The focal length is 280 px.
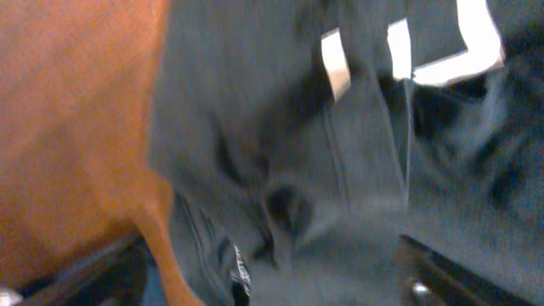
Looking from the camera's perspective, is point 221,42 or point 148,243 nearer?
point 221,42

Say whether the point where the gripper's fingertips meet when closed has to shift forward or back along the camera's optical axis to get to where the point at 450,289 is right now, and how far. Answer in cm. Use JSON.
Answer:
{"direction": "back", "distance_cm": 2.9}

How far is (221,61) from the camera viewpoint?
0.152 m

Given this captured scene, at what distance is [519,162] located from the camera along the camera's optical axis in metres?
0.117

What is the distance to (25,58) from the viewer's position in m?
0.226

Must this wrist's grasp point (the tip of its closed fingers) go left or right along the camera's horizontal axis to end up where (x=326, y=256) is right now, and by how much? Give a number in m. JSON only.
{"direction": "right", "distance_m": 0.029}

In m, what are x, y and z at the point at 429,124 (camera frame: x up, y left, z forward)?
(0.014, -0.073, 0.128)

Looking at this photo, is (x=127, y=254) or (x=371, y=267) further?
(x=371, y=267)

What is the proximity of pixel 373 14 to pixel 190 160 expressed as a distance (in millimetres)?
121

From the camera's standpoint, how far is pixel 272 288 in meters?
0.156

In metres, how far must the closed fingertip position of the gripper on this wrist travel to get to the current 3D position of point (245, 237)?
0.063

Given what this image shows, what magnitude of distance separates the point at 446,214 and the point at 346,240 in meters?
0.048

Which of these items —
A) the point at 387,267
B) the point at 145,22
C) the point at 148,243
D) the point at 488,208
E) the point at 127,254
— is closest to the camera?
the point at 127,254

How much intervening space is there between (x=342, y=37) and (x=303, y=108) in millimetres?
38

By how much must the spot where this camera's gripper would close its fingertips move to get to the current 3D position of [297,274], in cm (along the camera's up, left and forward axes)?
(-3.2, -1.4, 5.4)

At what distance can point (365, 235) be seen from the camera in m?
0.139

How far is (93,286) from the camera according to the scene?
0.222 ft

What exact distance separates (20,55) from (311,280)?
286mm

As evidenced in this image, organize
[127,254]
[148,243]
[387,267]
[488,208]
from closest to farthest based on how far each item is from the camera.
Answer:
[127,254]
[488,208]
[387,267]
[148,243]

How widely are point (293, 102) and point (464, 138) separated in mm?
80

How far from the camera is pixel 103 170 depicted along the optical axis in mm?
214

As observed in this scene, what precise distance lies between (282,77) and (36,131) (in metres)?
0.225

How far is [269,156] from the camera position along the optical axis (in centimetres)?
14.7

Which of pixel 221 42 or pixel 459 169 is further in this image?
pixel 221 42

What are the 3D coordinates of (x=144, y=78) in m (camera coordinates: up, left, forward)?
(0.053, 0.090, 0.192)

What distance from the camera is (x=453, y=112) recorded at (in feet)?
0.400

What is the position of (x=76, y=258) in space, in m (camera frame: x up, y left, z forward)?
(-0.090, 0.167, 0.233)
